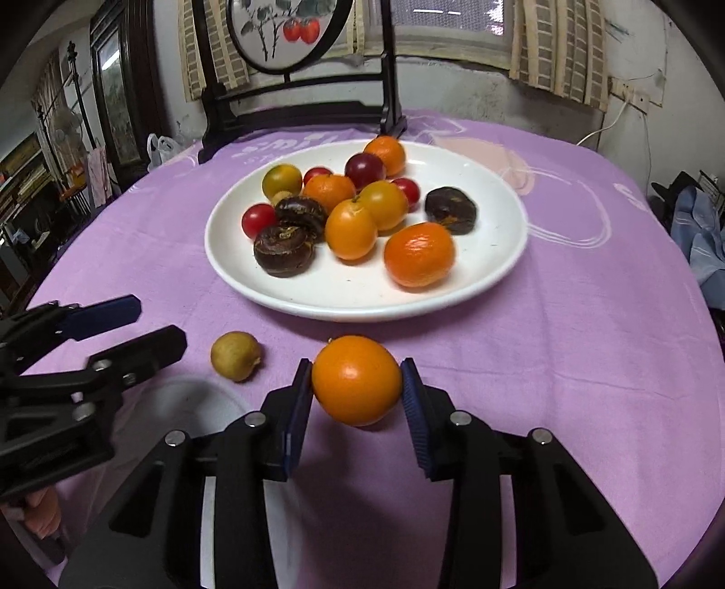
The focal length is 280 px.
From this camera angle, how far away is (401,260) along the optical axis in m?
0.154

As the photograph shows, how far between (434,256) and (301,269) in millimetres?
91

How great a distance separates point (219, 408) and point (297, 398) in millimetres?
74

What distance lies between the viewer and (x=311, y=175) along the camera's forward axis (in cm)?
24.0

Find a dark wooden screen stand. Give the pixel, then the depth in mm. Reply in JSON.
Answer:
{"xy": [294, 109], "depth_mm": 380}

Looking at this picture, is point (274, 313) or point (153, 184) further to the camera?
point (153, 184)

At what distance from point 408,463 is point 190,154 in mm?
602

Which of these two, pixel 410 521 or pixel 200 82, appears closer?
pixel 410 521

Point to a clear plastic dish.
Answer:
[181,408]

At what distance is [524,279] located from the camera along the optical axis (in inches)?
6.82

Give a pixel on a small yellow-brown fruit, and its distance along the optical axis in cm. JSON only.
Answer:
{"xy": [235, 356], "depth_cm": 13.1}

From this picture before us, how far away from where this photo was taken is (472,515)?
4.2cm

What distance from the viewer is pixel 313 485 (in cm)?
10.6

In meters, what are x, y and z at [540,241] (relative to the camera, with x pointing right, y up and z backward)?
(0.152, 0.046, -0.194)

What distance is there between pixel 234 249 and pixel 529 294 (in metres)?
0.215

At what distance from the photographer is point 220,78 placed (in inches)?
29.96

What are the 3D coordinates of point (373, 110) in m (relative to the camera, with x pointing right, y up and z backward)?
(0.021, 0.275, -0.346)

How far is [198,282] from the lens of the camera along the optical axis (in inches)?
7.71

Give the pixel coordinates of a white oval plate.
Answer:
[344, 304]

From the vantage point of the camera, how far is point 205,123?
1.050m

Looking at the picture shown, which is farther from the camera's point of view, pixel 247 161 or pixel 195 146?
pixel 195 146
